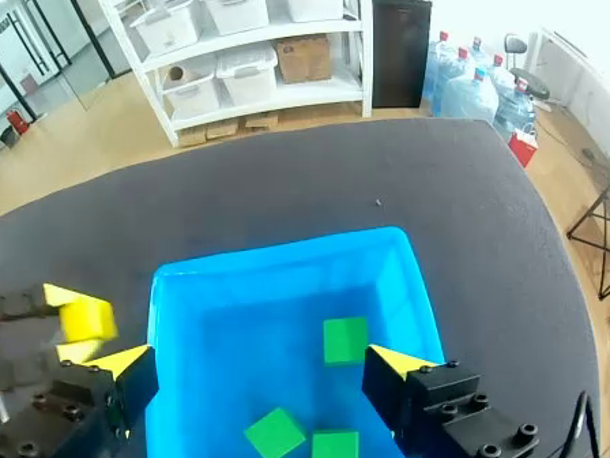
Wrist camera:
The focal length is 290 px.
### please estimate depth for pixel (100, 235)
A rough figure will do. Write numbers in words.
twenty-nine centimetres

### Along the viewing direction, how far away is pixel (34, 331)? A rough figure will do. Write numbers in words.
twenty-two centimetres

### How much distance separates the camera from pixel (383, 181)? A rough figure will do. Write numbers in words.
twenty-nine centimetres

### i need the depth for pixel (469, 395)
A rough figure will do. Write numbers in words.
seven centimetres

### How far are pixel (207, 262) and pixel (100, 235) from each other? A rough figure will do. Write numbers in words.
twenty-three centimetres

